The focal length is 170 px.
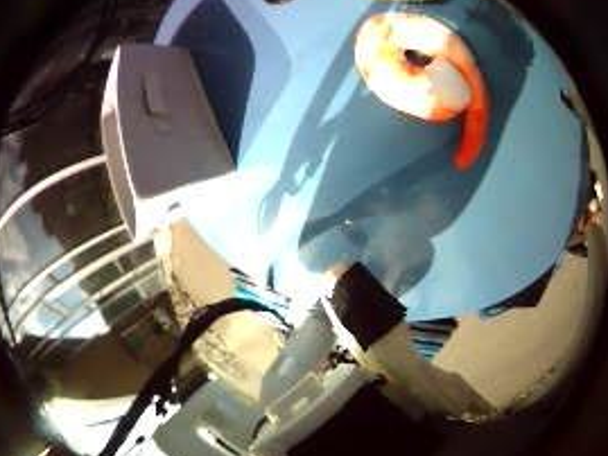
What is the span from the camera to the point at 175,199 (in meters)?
0.20

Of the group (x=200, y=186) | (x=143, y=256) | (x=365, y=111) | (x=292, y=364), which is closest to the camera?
(x=365, y=111)

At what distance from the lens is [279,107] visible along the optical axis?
0.617 ft

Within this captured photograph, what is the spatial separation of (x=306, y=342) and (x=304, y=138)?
0.36 meters

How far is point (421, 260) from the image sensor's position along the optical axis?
18.6 centimetres

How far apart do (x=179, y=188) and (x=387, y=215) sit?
0.840ft

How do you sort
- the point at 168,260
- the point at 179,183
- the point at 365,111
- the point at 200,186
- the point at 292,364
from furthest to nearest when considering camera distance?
the point at 168,260 → the point at 292,364 → the point at 200,186 → the point at 179,183 → the point at 365,111

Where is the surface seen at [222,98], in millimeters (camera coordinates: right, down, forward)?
(-127, -209, 214)

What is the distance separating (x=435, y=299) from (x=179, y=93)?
1.609 ft

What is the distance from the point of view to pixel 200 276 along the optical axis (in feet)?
8.11

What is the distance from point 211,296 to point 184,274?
0.91m

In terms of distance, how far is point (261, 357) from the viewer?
2.77 meters

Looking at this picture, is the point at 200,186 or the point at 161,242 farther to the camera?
the point at 161,242

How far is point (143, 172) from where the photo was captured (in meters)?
0.14

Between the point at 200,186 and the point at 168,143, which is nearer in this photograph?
the point at 168,143

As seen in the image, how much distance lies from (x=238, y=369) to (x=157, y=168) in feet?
21.51

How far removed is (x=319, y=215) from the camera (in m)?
0.23

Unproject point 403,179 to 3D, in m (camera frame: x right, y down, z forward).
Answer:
(0.105, -0.051, 0.163)

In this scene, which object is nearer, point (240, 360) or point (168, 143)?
point (168, 143)

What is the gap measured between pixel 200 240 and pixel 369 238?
2.24 metres

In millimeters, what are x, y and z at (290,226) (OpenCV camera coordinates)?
(-20, -2, 258)

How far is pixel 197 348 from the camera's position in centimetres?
449.5

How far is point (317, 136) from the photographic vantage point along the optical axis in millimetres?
186
